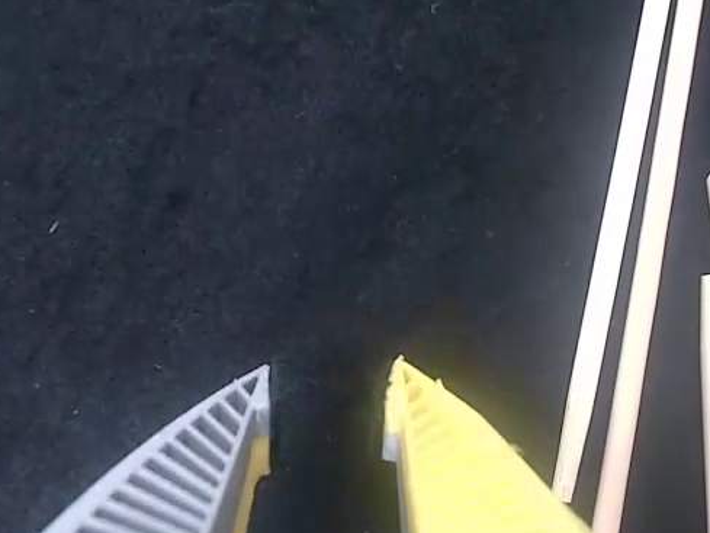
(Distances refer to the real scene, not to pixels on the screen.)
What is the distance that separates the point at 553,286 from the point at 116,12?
12.4cm

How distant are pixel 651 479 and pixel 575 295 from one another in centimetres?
4.5

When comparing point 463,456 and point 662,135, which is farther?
point 662,135

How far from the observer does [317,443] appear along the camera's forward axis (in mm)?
147

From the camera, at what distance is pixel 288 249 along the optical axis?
15.4 cm

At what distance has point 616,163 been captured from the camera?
0.161 m

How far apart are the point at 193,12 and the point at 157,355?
0.272 feet

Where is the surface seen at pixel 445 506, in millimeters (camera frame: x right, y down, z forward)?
(13, 34, 92)

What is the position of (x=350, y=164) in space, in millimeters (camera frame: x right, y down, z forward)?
(-1, -24, 158)

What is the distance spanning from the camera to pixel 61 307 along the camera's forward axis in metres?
0.150

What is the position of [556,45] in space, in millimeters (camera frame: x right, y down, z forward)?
(49, -54, 165)

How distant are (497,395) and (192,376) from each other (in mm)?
69

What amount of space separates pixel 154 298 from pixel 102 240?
0.060 feet

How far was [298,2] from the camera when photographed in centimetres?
16.4

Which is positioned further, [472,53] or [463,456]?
[472,53]

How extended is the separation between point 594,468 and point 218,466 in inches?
3.59

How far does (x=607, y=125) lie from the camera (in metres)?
0.163

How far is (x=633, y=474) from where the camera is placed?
150 millimetres

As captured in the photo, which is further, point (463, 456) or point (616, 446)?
point (616, 446)

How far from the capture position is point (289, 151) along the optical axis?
158mm

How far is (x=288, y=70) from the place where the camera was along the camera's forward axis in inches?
6.34
